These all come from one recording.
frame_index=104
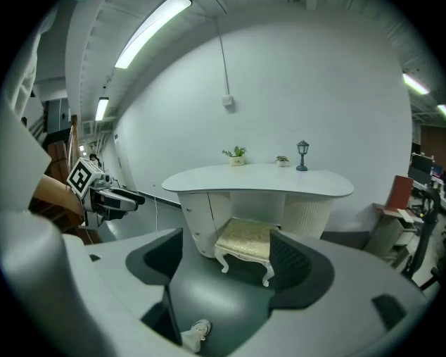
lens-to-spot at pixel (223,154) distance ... 1.110 m
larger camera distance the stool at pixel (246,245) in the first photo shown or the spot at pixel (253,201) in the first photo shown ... The spot at pixel (253,201) in the first photo shown
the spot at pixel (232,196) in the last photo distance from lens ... 1.154 m
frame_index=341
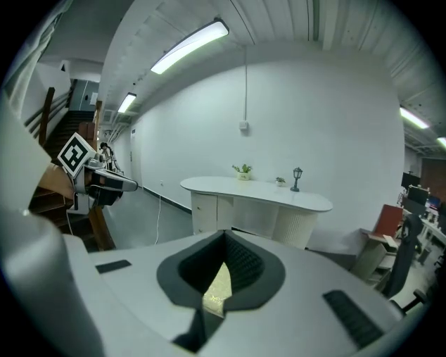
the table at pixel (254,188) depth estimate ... 0.805 m
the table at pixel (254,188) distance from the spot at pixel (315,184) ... 0.618 m
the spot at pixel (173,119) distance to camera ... 1.576 m
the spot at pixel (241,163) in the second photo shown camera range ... 1.141 m
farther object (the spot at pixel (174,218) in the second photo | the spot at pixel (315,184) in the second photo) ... The spot at pixel (174,218) in the second photo
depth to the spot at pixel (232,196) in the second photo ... 0.664 m
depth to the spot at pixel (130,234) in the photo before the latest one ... 1.204 m
